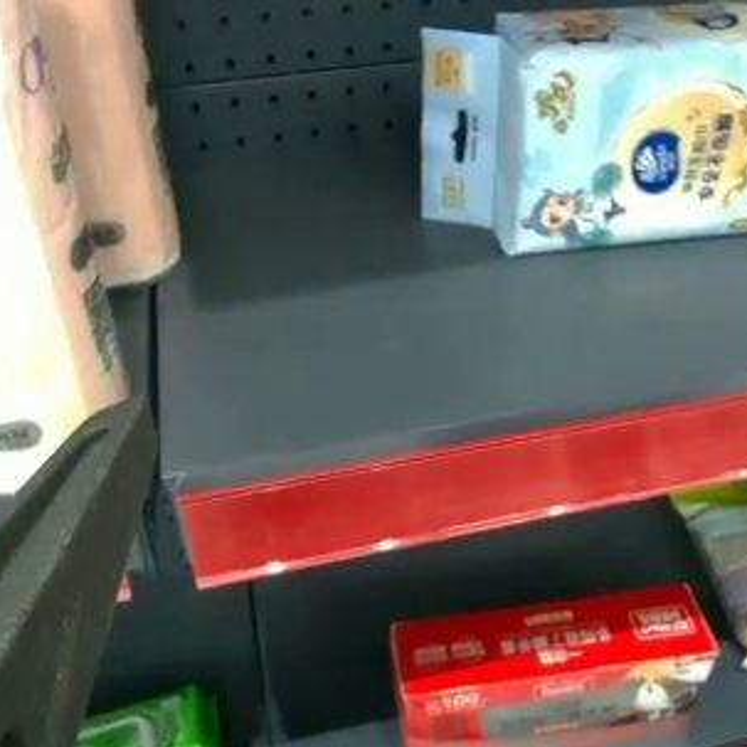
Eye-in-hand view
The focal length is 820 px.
[request] Could you tell me how long the red box at (558, 671) is in the real world? Roughly is fine.
[reply] 236 millimeters
[request] Planning a pinch grasp: is the red box at (558, 671) narrower than the 89 millimeters finger gap?
[reply] nope
[request] Depth of the blue cartoon-printed tissue pack at (681, 112) from the viewer? Roughly is fine.
[reply] 395 millimeters
[request] Measure how far the red box at (558, 671) and the blue cartoon-printed tissue pack at (681, 112) are from each other. Roughly is fine.
[reply] 379 millimeters
